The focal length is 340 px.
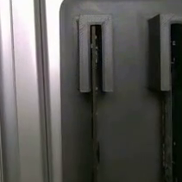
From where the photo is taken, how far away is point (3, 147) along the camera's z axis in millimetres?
183

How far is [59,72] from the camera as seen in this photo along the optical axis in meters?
0.179

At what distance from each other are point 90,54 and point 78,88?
1.9 cm

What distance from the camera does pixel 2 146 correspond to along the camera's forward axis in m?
0.183

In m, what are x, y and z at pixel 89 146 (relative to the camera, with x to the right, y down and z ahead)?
(-0.001, 0.028, 0.177)

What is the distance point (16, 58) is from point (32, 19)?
2.2 centimetres

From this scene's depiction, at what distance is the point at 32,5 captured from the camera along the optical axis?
6.99 inches

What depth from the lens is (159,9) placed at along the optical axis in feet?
0.573

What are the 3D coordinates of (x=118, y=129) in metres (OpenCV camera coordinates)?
(0.014, 0.020, 0.177)

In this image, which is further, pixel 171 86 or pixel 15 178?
pixel 15 178

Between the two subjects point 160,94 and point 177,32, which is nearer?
point 177,32

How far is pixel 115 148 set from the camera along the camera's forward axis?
0.178 metres

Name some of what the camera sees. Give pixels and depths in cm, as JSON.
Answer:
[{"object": "grey holder", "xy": [139, 152], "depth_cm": 17.9}]

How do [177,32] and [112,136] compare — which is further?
[112,136]

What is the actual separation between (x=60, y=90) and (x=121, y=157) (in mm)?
46

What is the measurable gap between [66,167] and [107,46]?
68 millimetres

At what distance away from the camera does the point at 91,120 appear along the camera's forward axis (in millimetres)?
176

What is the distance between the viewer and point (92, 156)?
0.176 meters
